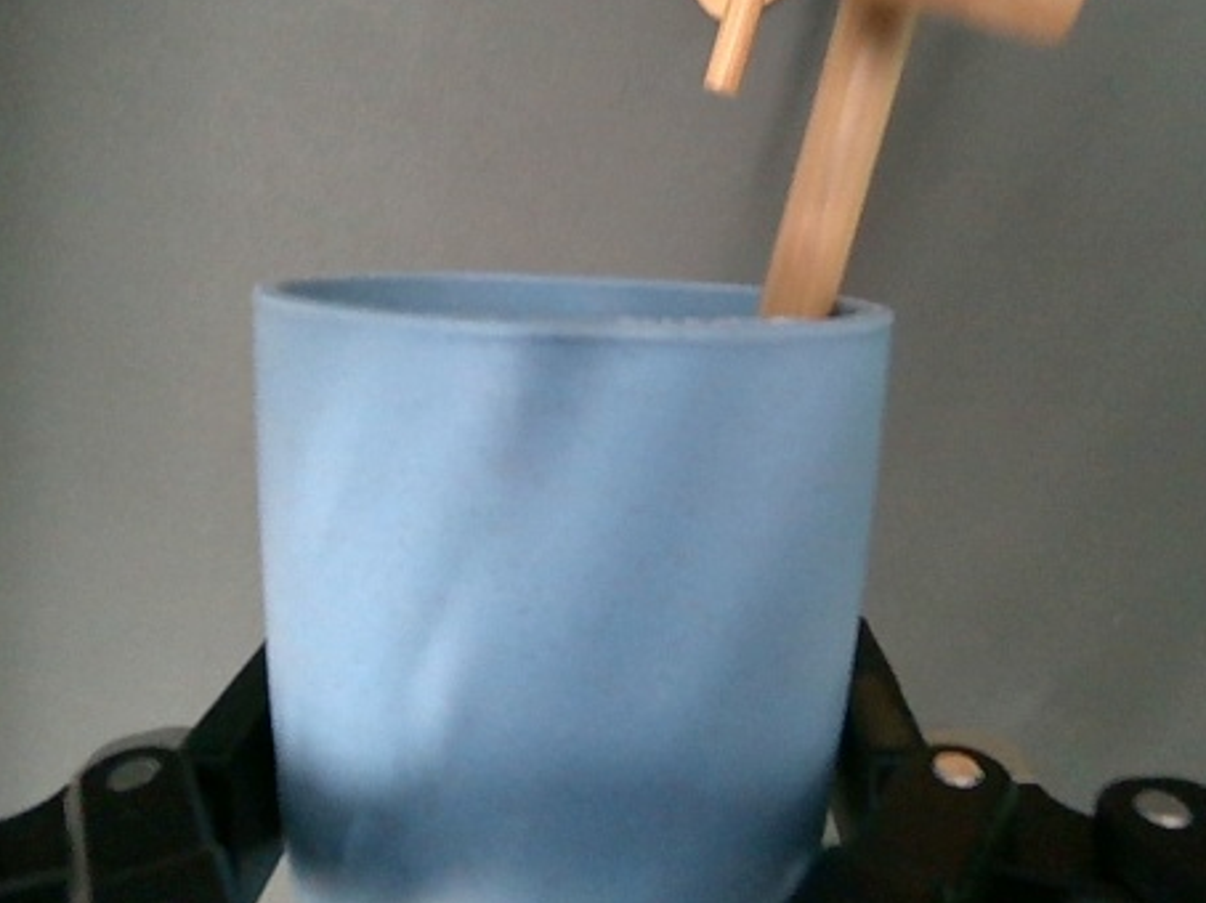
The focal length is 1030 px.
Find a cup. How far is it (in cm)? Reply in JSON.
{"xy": [569, 508], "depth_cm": 10.2}
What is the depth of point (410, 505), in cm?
10.4
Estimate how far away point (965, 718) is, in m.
0.67
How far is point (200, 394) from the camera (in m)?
0.58
